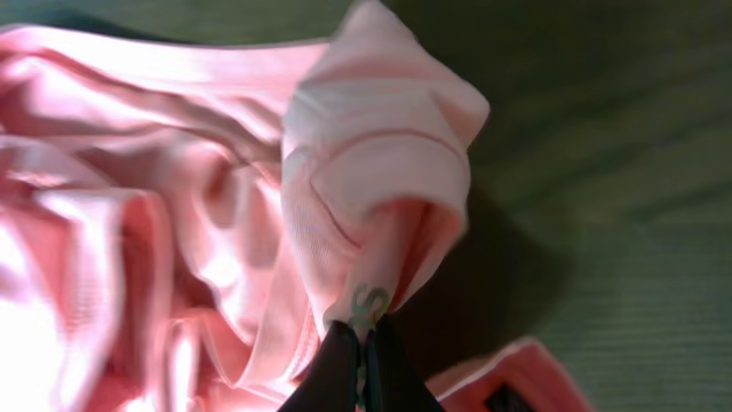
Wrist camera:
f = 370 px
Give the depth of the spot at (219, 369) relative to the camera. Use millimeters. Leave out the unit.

160

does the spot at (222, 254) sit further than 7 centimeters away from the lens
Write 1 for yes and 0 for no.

1

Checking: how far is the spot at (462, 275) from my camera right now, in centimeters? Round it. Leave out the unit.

16

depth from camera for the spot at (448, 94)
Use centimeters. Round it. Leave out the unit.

14

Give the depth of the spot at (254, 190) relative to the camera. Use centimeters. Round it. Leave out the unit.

16

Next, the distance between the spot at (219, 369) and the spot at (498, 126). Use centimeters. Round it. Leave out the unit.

15

